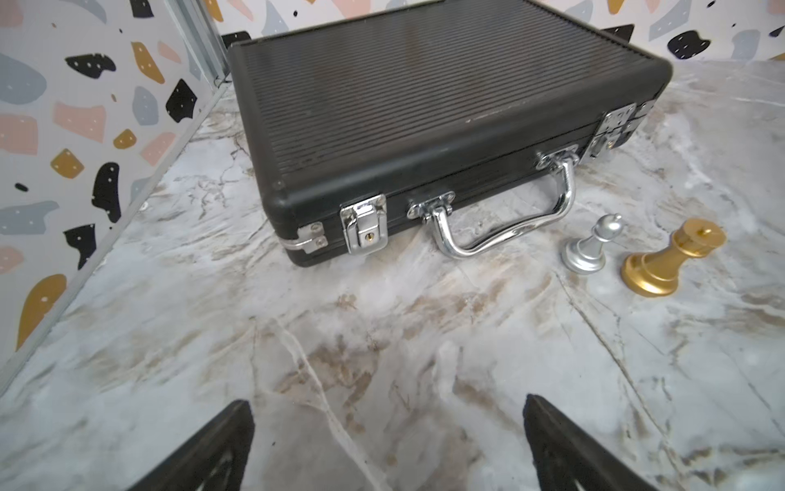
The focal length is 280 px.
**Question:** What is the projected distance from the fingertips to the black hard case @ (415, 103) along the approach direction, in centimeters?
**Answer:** 14.5

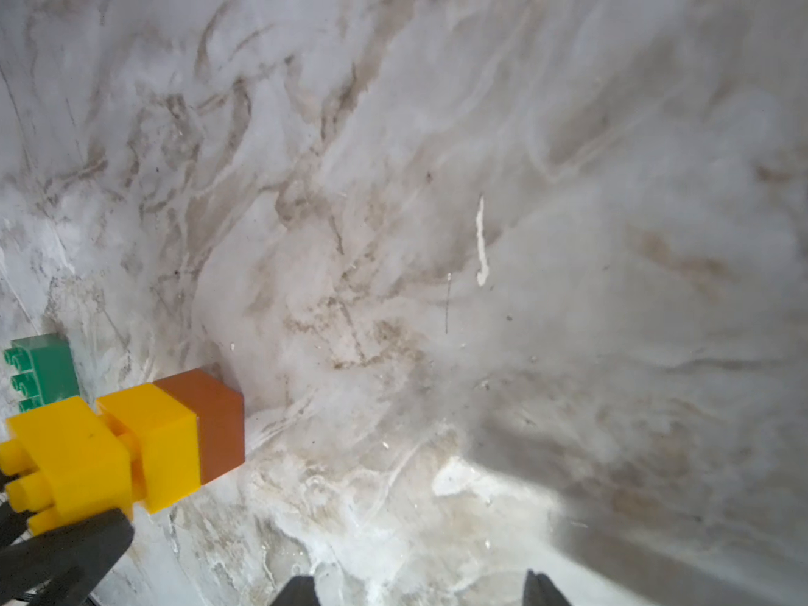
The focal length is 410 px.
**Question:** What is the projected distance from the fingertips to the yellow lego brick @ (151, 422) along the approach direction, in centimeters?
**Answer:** 5.4

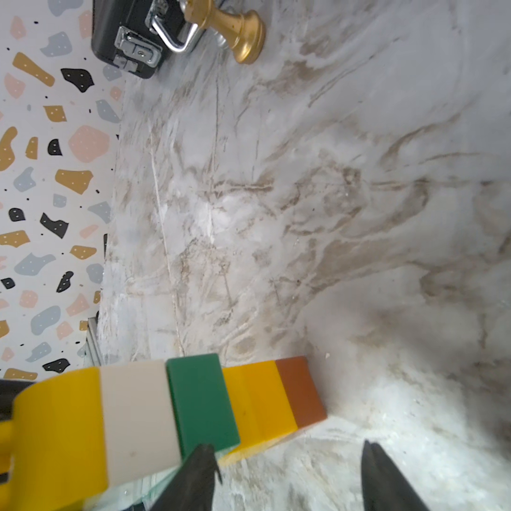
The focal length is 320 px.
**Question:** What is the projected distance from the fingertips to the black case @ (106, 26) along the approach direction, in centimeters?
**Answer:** 30.8

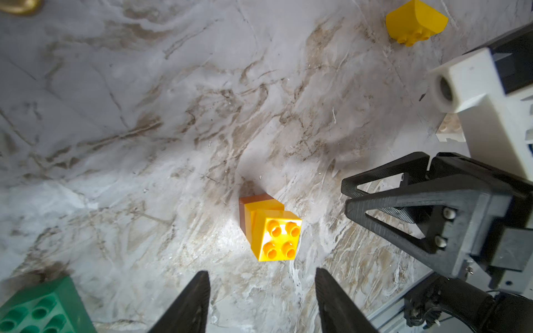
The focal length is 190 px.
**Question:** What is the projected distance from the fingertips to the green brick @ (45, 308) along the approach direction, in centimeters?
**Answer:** 1.2

